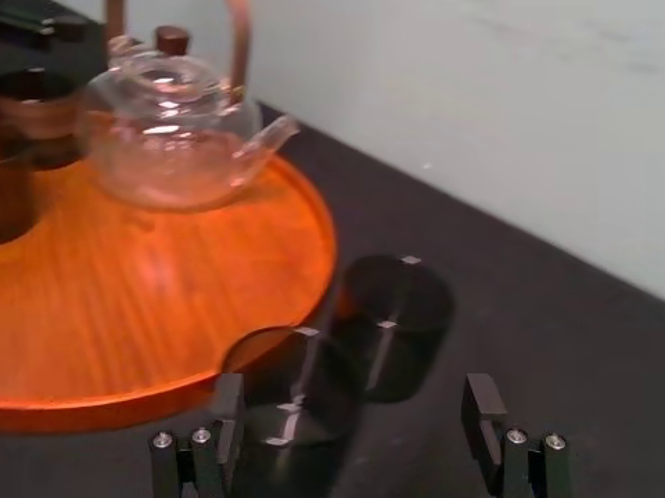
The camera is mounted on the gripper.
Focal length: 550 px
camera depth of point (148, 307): 13 in
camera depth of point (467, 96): 20 in
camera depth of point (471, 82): 19 in
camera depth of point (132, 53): 16 in
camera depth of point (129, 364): 12 in
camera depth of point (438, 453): 11 in
